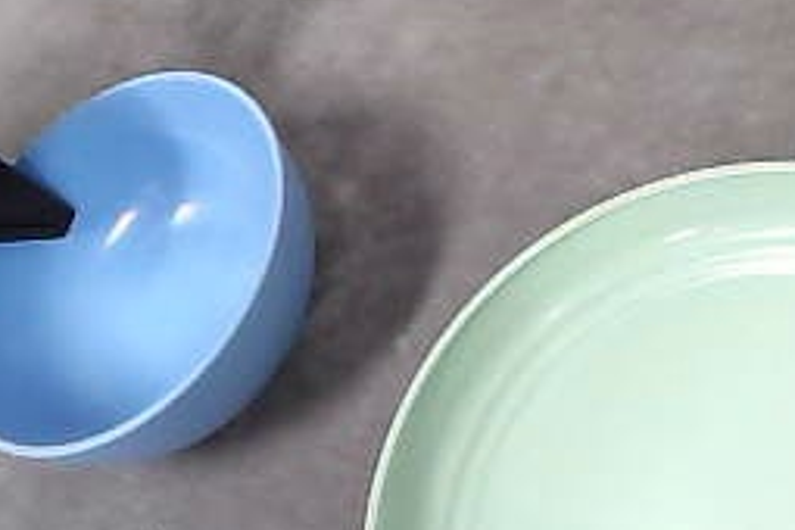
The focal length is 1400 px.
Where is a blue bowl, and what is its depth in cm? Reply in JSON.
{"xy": [110, 341], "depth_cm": 48.0}
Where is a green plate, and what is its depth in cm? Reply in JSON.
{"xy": [671, 456], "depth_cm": 37.8}
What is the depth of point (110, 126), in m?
0.490
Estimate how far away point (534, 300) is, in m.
0.408
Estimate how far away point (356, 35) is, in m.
0.523
